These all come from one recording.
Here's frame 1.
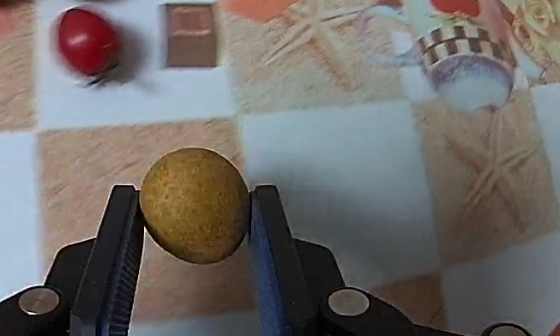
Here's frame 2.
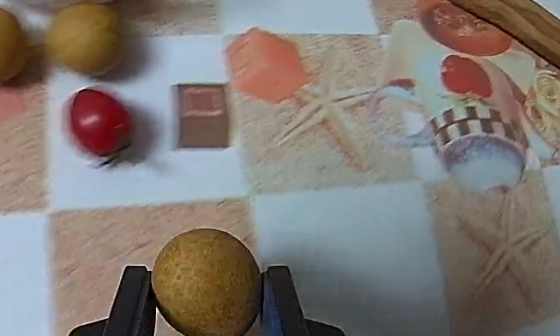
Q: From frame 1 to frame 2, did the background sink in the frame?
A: Yes.
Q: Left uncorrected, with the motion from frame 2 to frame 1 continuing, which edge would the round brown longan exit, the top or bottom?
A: Top.
